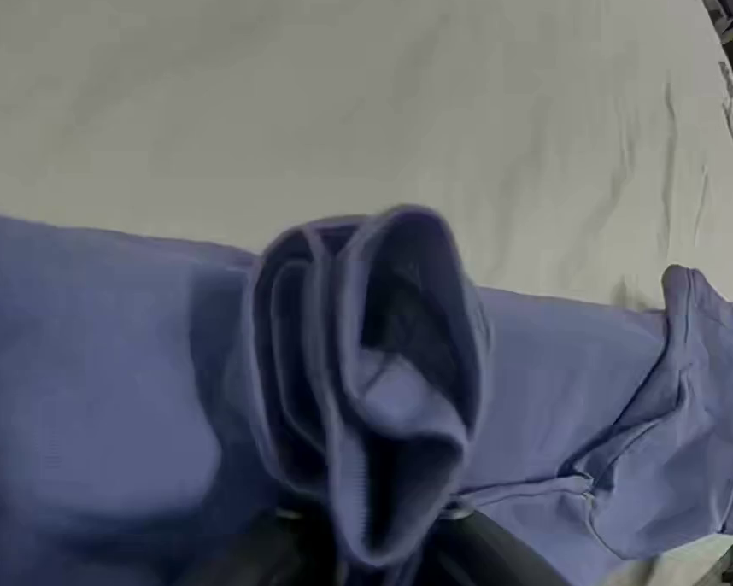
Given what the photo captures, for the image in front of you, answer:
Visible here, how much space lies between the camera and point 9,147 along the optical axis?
0.08 meters

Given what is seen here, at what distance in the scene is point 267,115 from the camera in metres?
0.12

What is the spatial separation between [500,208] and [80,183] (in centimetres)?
13.6

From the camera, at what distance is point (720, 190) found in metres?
0.38

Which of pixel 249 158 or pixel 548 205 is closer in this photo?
pixel 249 158

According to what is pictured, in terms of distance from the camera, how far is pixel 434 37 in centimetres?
16.4

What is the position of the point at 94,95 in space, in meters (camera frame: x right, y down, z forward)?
(-0.062, -0.044, 0.093)

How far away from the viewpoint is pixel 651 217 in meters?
0.26

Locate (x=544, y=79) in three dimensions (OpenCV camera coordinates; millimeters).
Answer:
(85, -101, 206)

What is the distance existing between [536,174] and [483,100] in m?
0.04

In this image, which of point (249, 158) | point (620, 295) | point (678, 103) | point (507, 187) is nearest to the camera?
point (249, 158)

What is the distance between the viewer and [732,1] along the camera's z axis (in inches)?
99.76

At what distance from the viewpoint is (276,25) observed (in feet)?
0.41

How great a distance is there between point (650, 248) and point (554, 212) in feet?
0.33

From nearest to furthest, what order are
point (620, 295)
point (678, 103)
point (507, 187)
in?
1. point (507, 187)
2. point (620, 295)
3. point (678, 103)

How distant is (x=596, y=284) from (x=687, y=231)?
0.504 ft

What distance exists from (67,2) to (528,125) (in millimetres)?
174

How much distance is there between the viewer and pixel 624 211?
0.23 meters

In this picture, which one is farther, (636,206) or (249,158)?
(636,206)

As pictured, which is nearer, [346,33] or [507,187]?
[346,33]

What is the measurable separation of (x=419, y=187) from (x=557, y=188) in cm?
8.3

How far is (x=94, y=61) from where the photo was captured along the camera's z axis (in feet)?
0.31

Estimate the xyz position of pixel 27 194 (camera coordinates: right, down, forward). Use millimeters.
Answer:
(-69, -19, 83)
